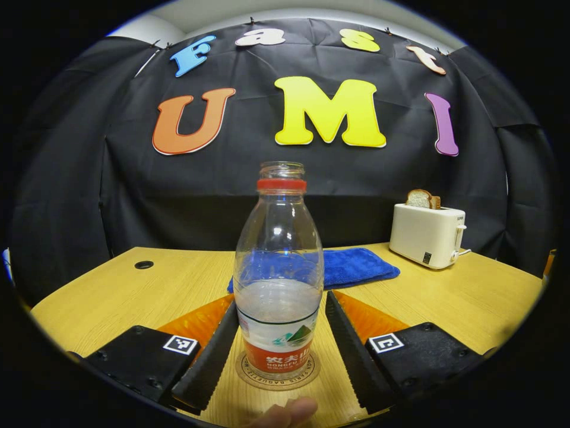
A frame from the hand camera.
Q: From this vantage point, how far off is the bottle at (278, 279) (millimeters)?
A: 98 millimeters.
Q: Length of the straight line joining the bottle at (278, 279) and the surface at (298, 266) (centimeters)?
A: 1.4 centimeters.
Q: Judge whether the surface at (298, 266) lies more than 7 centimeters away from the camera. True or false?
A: True.
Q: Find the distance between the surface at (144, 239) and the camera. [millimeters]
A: 517 millimeters.
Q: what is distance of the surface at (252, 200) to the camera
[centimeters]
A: 50.1 centimeters.
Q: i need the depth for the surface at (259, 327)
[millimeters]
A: 98 millimeters.
